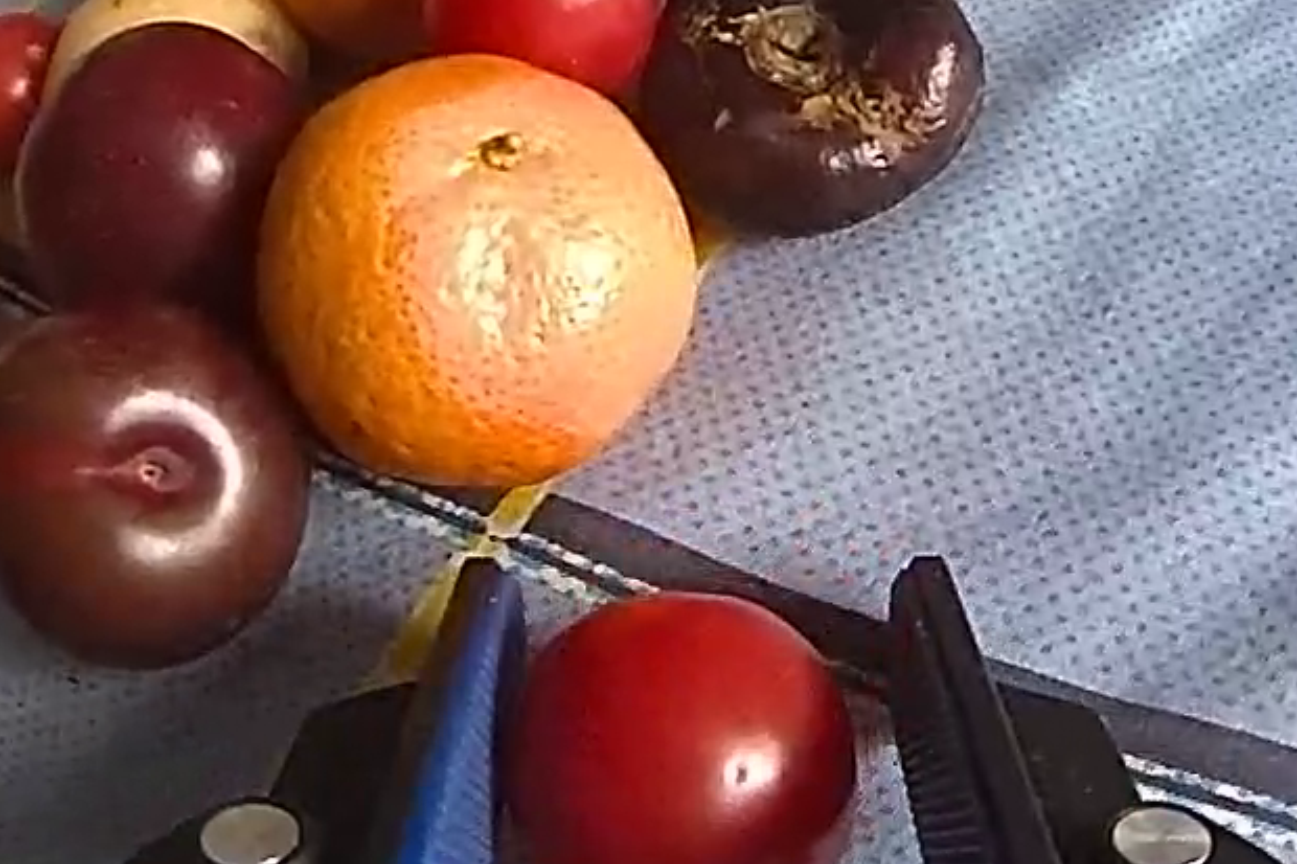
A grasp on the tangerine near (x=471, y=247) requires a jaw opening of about 45 mm.
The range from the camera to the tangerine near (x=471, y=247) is 121 mm.
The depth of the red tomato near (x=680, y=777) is 97 mm.
